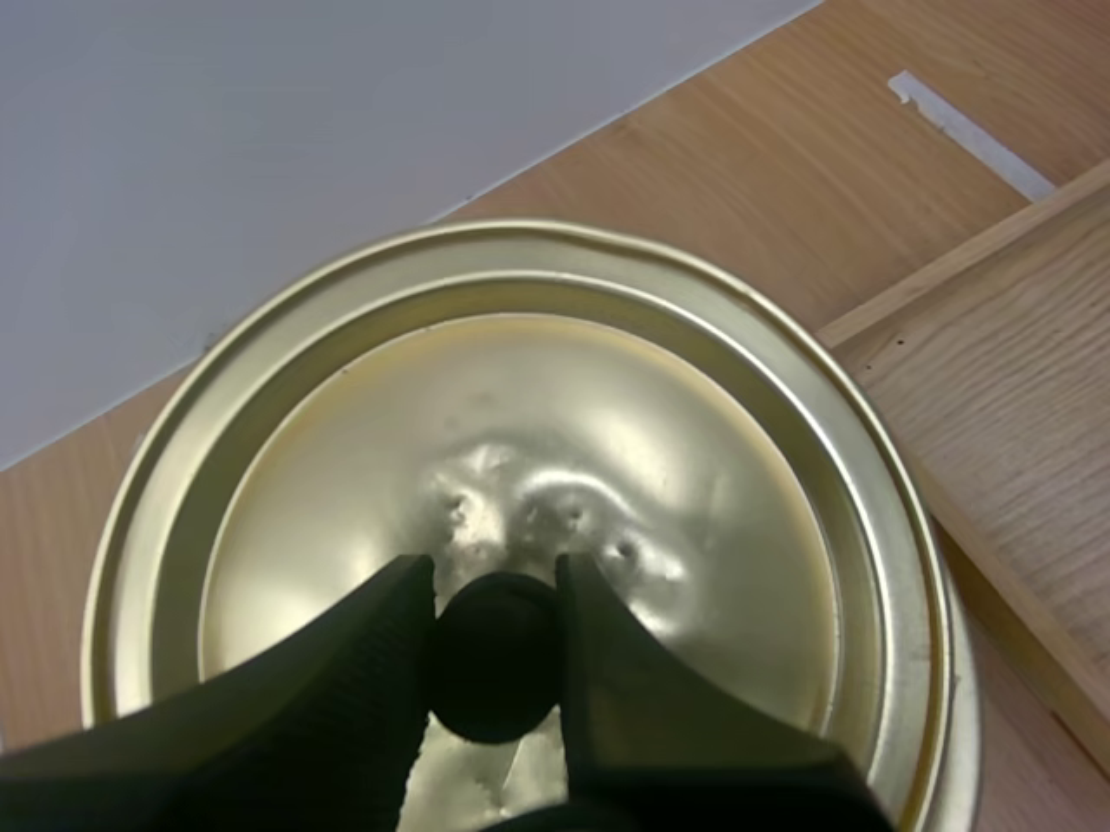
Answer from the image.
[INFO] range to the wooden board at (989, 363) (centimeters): 23.0
